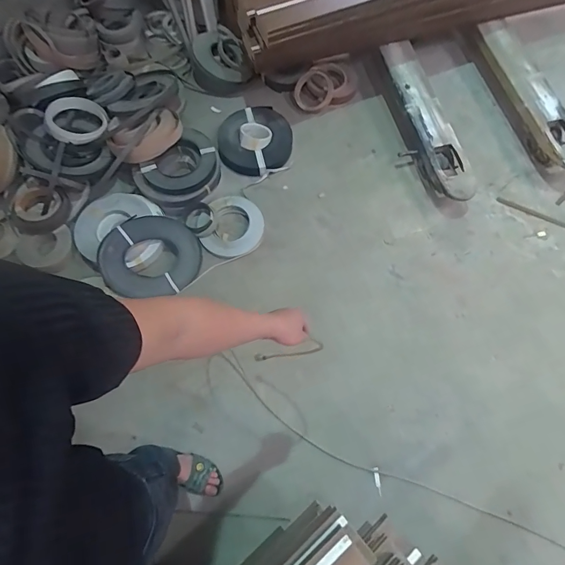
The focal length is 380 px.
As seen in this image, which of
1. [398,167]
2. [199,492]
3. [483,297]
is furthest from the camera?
[398,167]

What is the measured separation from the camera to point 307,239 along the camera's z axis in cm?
167.6

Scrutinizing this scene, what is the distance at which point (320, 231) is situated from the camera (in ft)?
5.536

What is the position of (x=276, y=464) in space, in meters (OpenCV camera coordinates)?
(-0.020, 0.640, 1.322)

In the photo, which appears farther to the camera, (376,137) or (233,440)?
(376,137)

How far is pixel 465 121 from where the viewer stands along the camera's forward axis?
1.814 meters

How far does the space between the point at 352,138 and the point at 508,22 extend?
1145 mm

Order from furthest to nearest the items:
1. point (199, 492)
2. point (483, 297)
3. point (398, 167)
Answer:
point (398, 167) → point (483, 297) → point (199, 492)

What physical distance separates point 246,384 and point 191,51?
1.741 m

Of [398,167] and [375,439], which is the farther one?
[398,167]

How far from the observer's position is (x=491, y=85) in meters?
2.021

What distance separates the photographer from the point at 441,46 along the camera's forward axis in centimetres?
202.6

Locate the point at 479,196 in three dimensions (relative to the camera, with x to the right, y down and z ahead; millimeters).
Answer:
(876, -383, 1675)

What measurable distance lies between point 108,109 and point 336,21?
3.661 ft

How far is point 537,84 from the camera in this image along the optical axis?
1767 mm

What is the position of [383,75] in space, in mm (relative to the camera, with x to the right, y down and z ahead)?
(498, -1022, 1862)

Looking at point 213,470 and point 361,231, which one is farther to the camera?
point 361,231

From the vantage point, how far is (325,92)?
6.199ft

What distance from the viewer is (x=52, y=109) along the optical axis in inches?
70.61

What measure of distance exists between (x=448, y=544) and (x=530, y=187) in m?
1.524

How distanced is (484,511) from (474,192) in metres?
1.237

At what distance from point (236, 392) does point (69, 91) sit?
160.8cm

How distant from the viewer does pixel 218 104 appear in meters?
2.031
